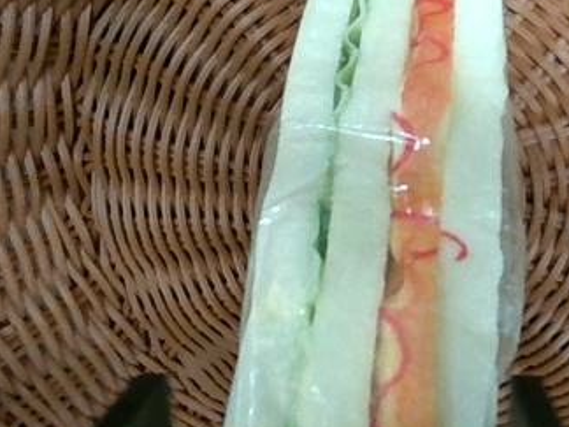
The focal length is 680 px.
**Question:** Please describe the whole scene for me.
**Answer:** A sandwich in clear plastic lies on a brown woven surface, with its layered filling facing up. Green, orange and red bits show between the pale slices of bread. Two blurry dark tips poke in at the bottom edge.

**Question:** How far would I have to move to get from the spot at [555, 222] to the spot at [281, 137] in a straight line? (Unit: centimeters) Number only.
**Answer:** 9.9

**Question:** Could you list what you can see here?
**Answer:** A wrapped sandwich, a woven basket and dark gripper tips.

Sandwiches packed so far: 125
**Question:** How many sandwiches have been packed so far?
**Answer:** 125 sandwiches

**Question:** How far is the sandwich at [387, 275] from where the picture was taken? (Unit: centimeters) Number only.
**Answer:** 13.1

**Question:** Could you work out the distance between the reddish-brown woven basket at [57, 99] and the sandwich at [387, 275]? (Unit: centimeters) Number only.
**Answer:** 14.4

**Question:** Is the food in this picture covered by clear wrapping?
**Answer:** Yes, it is covered in clear plastic.

